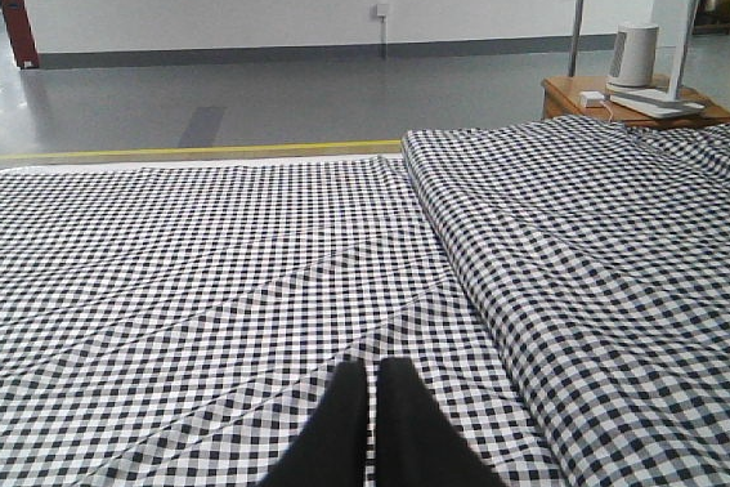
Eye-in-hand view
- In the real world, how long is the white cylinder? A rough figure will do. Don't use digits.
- seventeen centimetres
